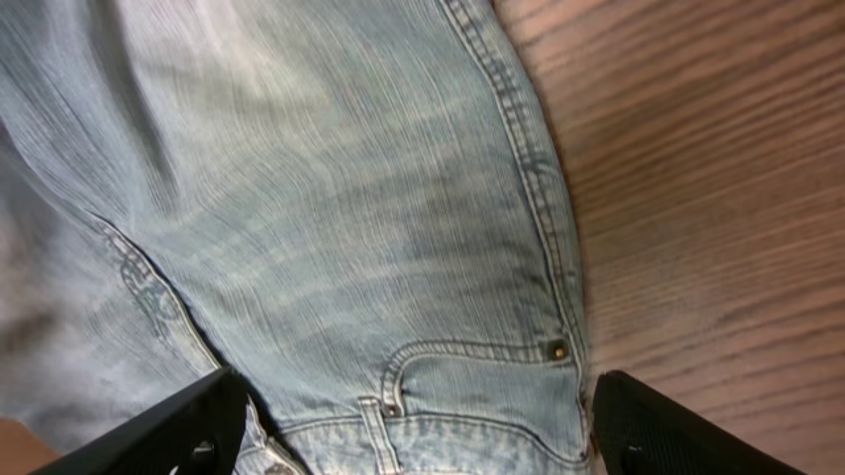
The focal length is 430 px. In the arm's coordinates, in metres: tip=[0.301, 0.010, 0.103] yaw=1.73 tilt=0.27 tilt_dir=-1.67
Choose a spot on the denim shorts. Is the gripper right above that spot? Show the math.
Denim shorts: at (285, 213)
Going straight down, the gripper lands at: (483, 227)
Offset right in the image ≈ -0.104 m
Offset up in the image ≈ -0.002 m
Image right, in the arm's axes = (cos(yaw), sin(yaw)) = (cos(1.73), sin(1.73)) = (-0.159, 0.987)
Image up, in the arm's axes = (-sin(yaw), cos(yaw)) = (-0.987, -0.159)
Move = offset right × image right + offset up × image up = -0.104 × (-0.159, 0.987) + (-0.002) × (-0.987, -0.159) = (0.019, -0.102) m
Goal = tip + move = (0.301, 0.010) + (0.019, -0.102) = (0.320, -0.092) m
Distance to move = √(0.019² + (-0.102)²) = 0.104 m
Lined up (within 0.02 m)? 0.104 ≥ 0.02, so no
